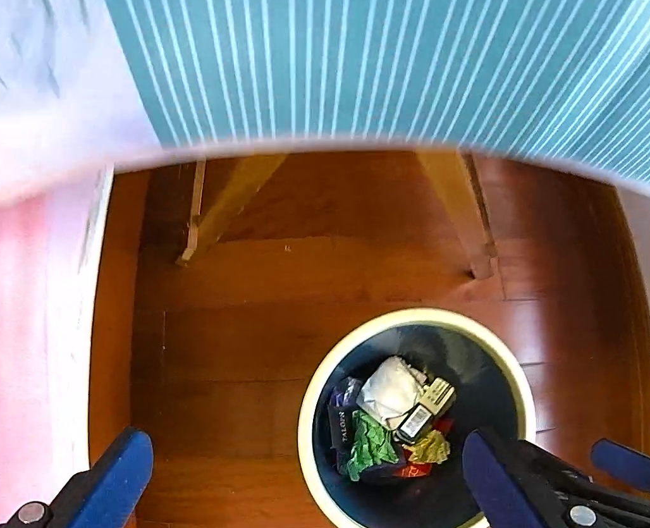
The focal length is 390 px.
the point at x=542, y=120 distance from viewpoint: 9.9 centimetres.
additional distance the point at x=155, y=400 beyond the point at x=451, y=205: 13.4 centimetres.
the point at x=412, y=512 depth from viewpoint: 38.8 centimetres.
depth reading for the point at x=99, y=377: 33.4 centimetres.
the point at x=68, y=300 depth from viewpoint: 28.2 centimetres.
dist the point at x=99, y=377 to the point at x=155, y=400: 22.9 centimetres.
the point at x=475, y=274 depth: 62.6 centimetres.
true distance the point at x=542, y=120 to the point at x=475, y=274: 56.3 centimetres.
